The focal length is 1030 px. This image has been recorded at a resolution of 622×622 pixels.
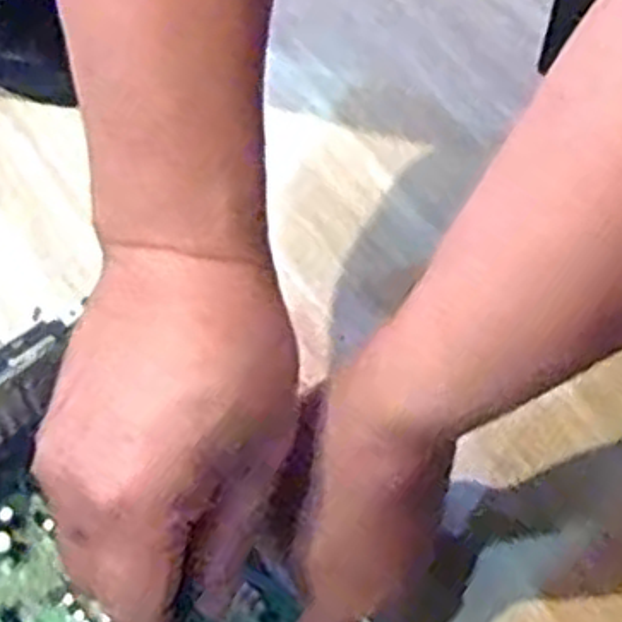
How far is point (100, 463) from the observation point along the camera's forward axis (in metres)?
0.30

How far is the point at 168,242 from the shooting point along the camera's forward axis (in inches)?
12.14

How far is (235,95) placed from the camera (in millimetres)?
299

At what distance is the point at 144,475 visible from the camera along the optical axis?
11.54 inches

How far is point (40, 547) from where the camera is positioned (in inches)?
18.77

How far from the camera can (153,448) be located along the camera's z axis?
0.967ft

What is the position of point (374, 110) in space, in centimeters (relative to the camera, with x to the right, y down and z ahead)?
(4.1, -12.9, 65.5)

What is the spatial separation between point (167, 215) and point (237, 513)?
0.09 meters

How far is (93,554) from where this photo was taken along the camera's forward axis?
30.8 cm

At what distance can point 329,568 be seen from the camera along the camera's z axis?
375 millimetres

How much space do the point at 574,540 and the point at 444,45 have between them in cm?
33.0

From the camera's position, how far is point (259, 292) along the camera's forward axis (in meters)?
0.32

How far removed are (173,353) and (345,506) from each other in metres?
0.10

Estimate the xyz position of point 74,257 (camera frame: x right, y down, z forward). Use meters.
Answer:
(-0.129, -0.030, 0.572)

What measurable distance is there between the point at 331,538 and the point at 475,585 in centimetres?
14.5

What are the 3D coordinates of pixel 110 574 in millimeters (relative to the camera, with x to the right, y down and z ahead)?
(-57, 74, 307)

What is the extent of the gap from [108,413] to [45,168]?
34.0cm
